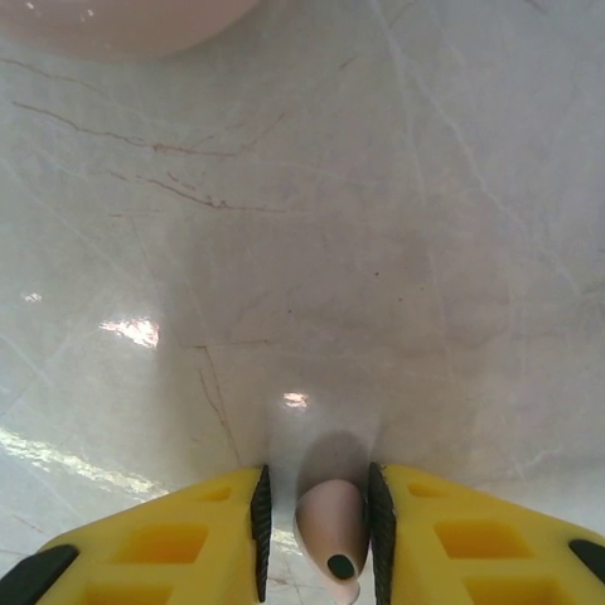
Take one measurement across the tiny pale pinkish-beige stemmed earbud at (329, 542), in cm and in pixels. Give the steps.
Real size ~ 1.2 cm
Edges: (301, 546), (368, 538)
Apparent size = sqrt((368 - 301)**2 + (546 - 538)**2) = 67 px
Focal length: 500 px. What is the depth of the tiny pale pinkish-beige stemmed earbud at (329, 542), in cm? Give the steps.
Depth = focal length * real size / apparent size = 500 * 1.2 / 67 = 9.0 cm
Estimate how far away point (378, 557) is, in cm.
8.3
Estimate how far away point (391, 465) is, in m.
0.088
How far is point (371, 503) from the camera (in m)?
0.088
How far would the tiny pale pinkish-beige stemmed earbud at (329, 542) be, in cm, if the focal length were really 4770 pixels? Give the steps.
Depth = focal length * real size / apparent size = 4770 * 1.2 / 67 = 85.4 cm
